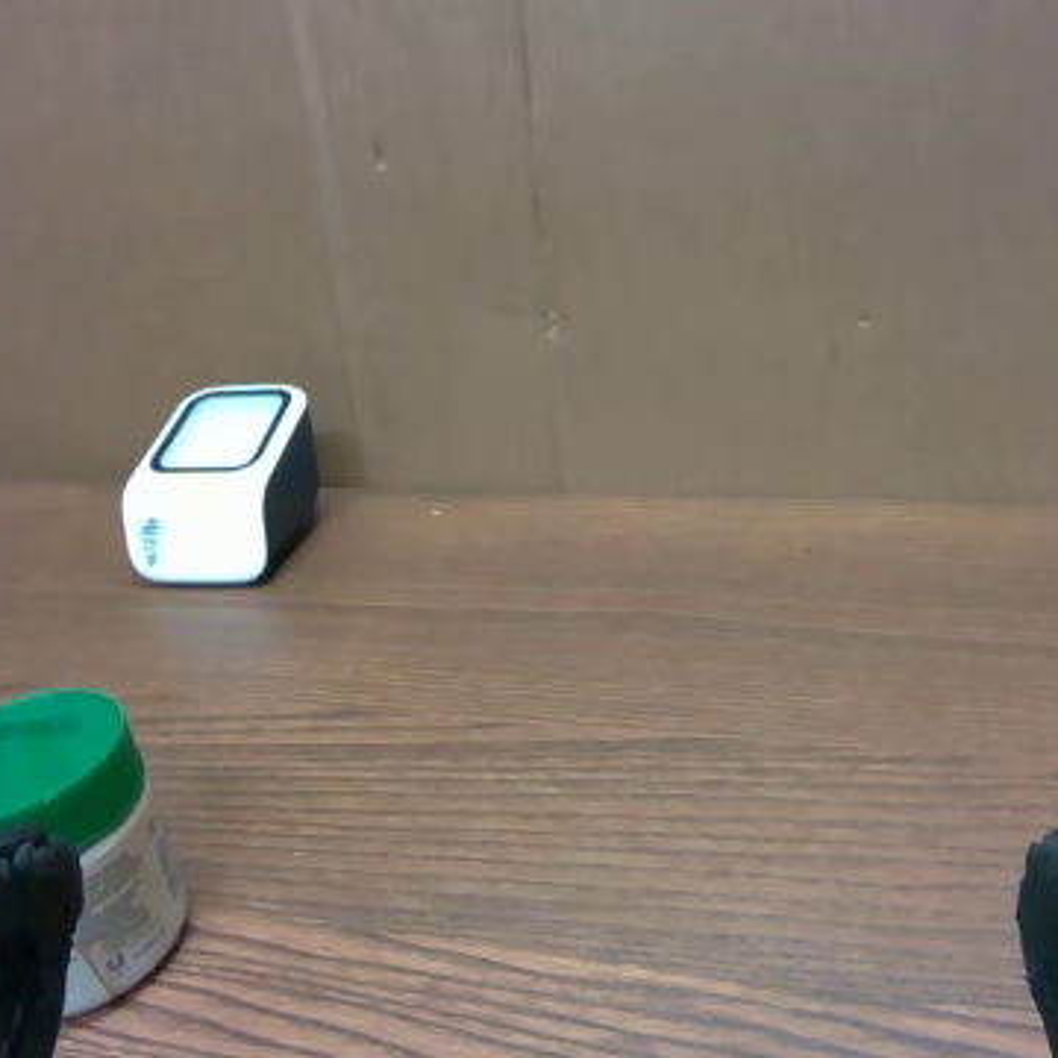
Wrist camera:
What's the grasp width for the white barcode scanner?
approximately 11.1 cm

For this image, determine the depth of the white barcode scanner.
approximately 55.2 cm

Work out how far the green-lidded jar is from the camera's viewpoint.
approximately 28.5 cm

Any idea how far the white barcode scanner at pixel (227,480) is from the green-lidded jar at pixel (36,765)?
approximately 28.6 cm

